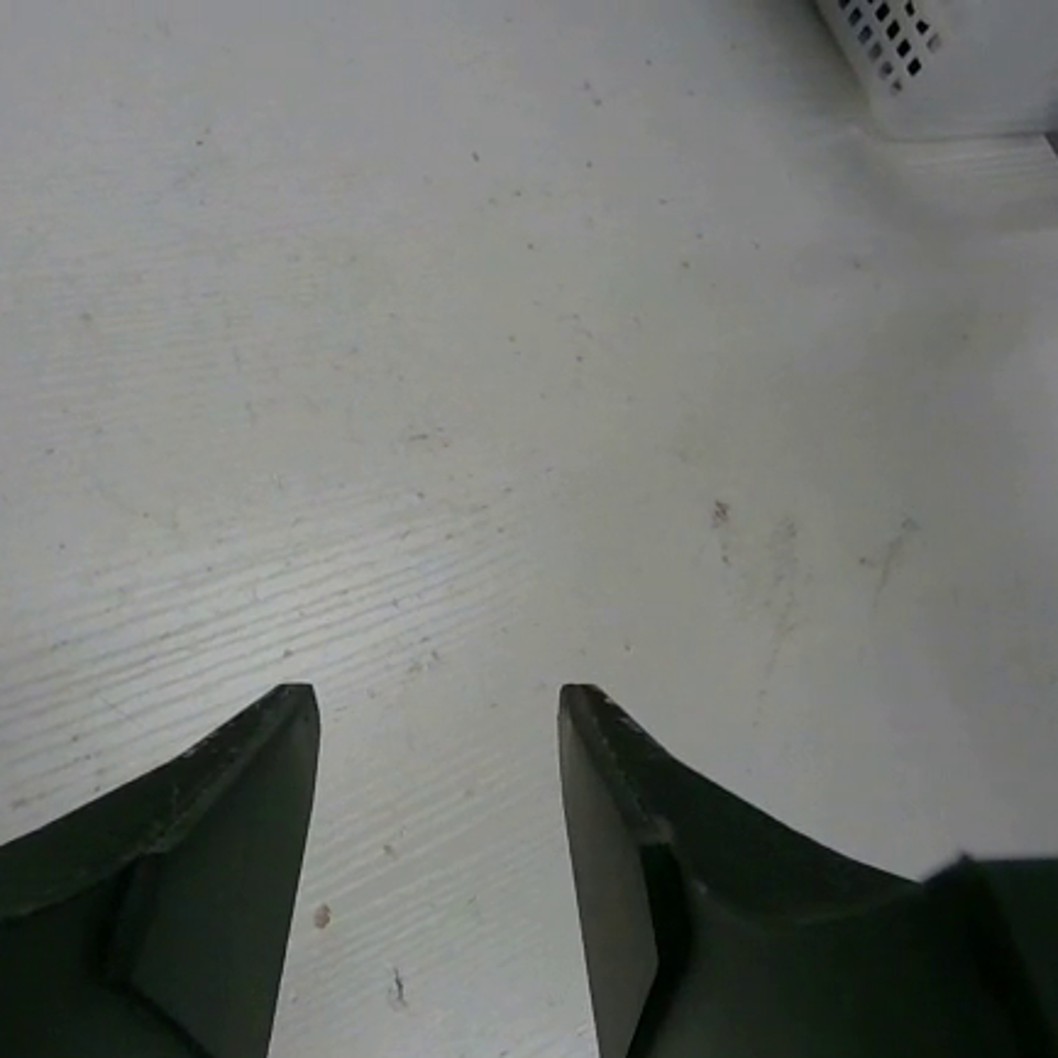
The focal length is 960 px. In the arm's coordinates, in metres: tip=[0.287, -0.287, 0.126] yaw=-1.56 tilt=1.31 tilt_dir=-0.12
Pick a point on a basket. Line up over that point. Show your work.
Basket: pixel (946, 67)
Spot straight below the gripper: (258, 820)
Gap right in the picture ~ 0.274 m
Gap up in the picture ~ 0.349 m
Picture right, in the arm's axes = (cos(yaw), sin(yaw)) = (cos(-1.56), sin(-1.56)) = (0.011, -1.000)
Picture up, in the arm's axes = (-sin(yaw), cos(yaw)) = (1.000, 0.011)
Move = gap right * picture right + gap up * picture up = 0.274 * (0.011, -1.000) + 0.349 * (1.000, 0.011) = (0.352, -0.270) m
Goal = tip + move = (0.287, -0.287) + (0.352, -0.270) = (0.639, -0.557) m
Length of the move = sqrt(0.352**2 + (-0.270)**2) = 0.444 m
Lined up to begin with (within 0.02 m)? 0.444 >= 0.02, so no
